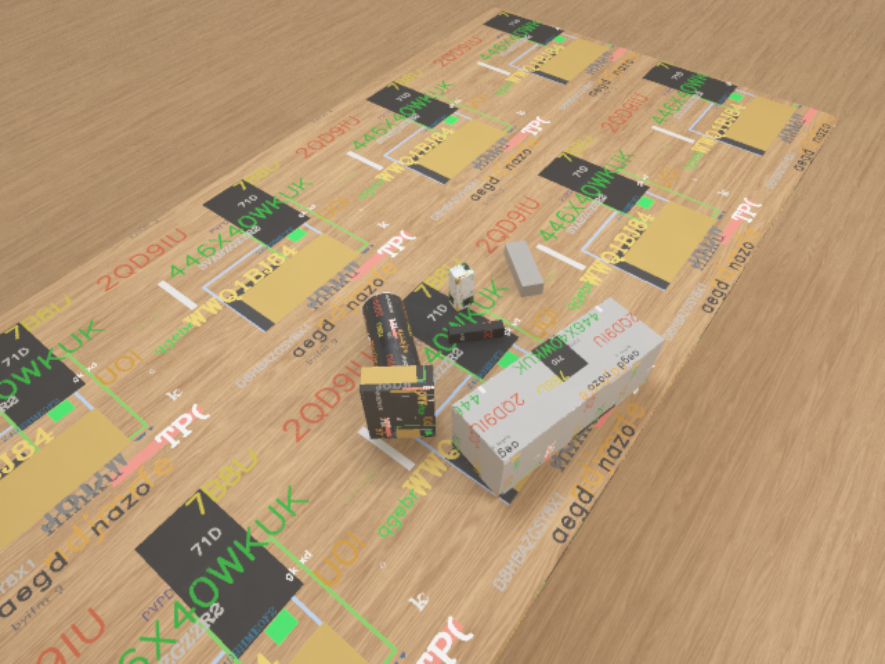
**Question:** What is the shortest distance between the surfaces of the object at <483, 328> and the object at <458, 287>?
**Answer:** 38 mm

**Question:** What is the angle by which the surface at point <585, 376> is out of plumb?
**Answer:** 90°

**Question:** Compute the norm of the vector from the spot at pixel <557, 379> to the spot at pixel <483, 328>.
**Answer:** 154 mm

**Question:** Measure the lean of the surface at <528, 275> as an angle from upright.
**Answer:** 90°

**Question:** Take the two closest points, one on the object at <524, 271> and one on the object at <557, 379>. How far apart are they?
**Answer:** 101 mm

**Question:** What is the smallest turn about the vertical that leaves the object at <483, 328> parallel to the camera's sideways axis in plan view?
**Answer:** 9°

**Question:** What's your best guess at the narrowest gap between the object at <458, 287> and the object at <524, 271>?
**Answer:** 66 mm

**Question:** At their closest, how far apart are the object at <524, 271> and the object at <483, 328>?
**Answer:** 62 mm

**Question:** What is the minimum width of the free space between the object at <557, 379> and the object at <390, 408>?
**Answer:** 20 mm

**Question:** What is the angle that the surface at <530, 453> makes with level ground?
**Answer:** 90°

